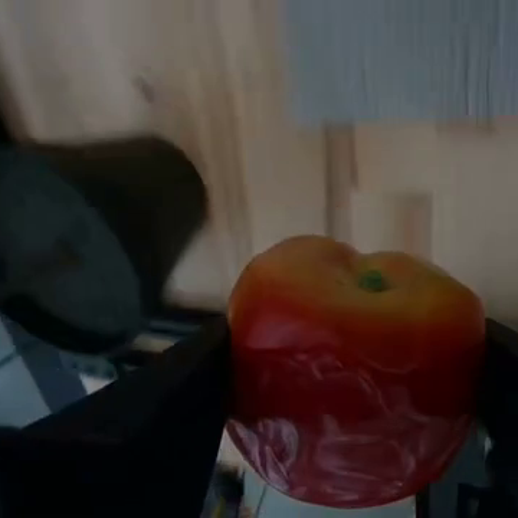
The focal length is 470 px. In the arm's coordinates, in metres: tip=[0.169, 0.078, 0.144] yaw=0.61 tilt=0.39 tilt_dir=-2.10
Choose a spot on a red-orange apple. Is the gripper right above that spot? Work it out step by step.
Red-orange apple: pixel (354, 359)
Going straight down, the gripper lands at: (359, 344)
Offset right in the picture ≈ 0.004 m
Offset up in the picture ≈ 0.015 m (as if seen from straight overhead; perspective puts the point's pixel below the landing spot)
Picture right, in the arm's axes = (cos(yaw), sin(yaw)) = (cos(0.61), sin(0.61)) = (0.820, 0.573)
Picture up, in the arm's axes = (-sin(yaw), cos(yaw)) = (-0.573, 0.820)
Move = offset right × picture right + offset up × picture up = 0.004 × (0.820, 0.573) + 0.015 × (-0.573, 0.820) = (-0.005, 0.015) m
Target = tip + move = (0.169, 0.078) + (-0.005, 0.015) = (0.164, 0.093) m
Distance to move = √((-0.005)² + 0.015²) = 0.016 m
Lined up (within 0.02 m)? 0.016 < 0.02, so yes
